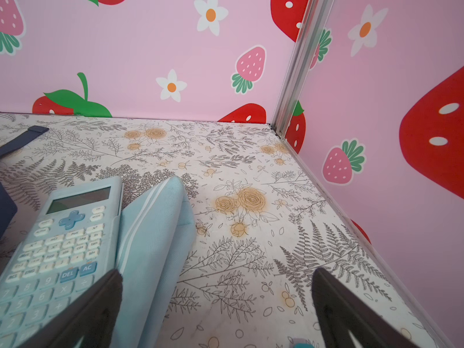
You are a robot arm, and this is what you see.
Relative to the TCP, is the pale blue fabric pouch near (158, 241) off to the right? no
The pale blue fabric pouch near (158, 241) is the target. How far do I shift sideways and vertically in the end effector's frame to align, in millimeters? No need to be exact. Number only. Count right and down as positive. [-42, 23]
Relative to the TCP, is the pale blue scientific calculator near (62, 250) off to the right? no
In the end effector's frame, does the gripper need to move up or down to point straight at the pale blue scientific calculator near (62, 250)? down
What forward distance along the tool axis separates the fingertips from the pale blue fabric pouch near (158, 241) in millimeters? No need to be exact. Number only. 47
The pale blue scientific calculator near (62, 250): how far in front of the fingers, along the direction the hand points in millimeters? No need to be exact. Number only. 54
